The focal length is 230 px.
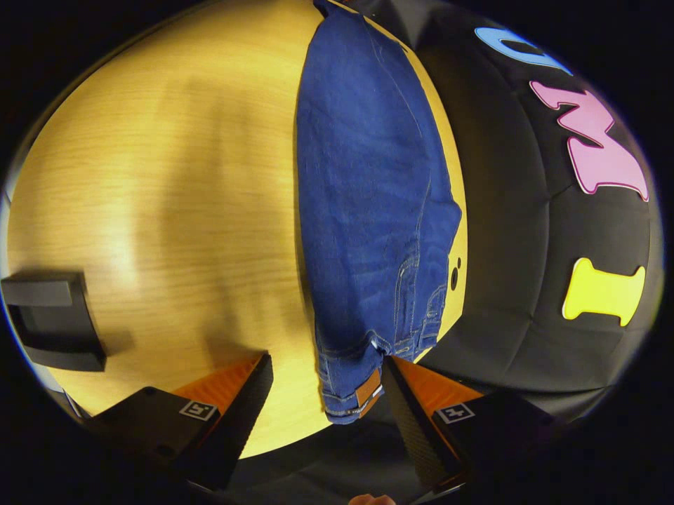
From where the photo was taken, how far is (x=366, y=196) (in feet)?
0.595

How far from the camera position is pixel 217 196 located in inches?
4.17

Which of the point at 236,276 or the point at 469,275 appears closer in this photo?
the point at 236,276

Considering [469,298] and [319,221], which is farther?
[469,298]

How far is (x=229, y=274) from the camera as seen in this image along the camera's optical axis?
0.112 metres

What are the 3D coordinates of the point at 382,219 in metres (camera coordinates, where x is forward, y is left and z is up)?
(0.198, -0.042, 0.034)

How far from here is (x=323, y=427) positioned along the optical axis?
0.554 ft

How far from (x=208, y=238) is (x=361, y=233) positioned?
11.3cm

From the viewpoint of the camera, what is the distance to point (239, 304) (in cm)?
11.6

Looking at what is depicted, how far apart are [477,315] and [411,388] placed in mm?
590

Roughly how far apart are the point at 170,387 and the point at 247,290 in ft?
0.286

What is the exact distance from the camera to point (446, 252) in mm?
355

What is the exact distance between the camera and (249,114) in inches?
4.44

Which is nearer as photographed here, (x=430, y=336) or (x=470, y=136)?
(x=430, y=336)

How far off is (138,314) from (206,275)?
0.046m

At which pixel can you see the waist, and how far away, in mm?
[353,390], 150 mm

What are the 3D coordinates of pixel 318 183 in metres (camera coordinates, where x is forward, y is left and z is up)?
(0.145, 0.012, 0.053)

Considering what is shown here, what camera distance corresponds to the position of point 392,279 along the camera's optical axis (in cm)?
21.1
